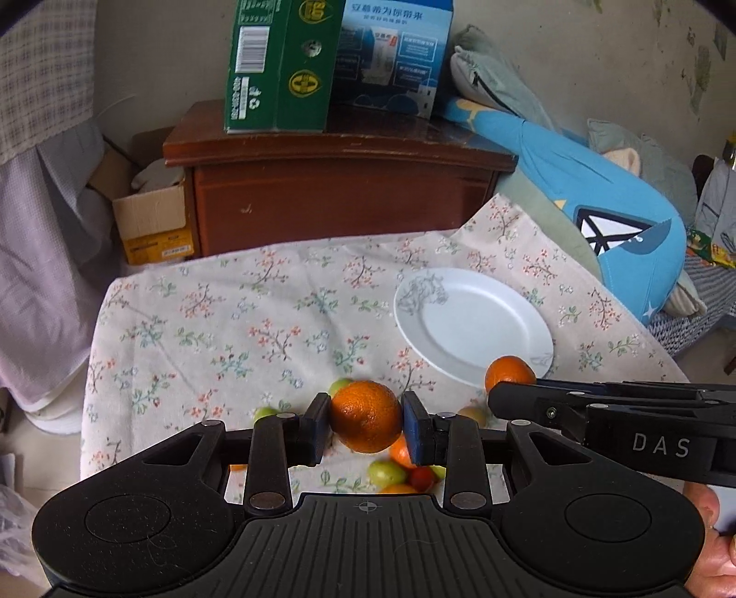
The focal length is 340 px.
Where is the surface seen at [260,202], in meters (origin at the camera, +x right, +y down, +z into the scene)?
(-0.135, -0.143, 0.396)

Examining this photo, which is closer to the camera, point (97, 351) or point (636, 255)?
point (97, 351)

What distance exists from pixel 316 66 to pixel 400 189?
21.2 centimetres

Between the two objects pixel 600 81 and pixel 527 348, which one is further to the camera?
pixel 600 81

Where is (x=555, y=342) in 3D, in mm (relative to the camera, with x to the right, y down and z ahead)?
(250, 33, 414)

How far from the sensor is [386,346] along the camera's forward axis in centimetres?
36.5

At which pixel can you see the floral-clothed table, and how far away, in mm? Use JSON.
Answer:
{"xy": [221, 331], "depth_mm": 342}

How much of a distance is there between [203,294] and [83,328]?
0.28 meters

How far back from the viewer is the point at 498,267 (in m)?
0.51

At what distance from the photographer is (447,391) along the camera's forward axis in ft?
1.09

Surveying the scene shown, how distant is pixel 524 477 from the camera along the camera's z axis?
2.81 inches

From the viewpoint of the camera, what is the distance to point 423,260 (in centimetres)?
49.6

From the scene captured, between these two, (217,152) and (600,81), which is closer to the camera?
(217,152)

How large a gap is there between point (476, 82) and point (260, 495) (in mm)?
636

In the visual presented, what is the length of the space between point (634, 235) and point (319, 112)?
15.71 inches

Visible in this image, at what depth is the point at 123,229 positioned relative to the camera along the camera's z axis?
43.6cm

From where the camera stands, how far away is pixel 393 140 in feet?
1.26

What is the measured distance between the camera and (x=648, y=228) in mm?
296
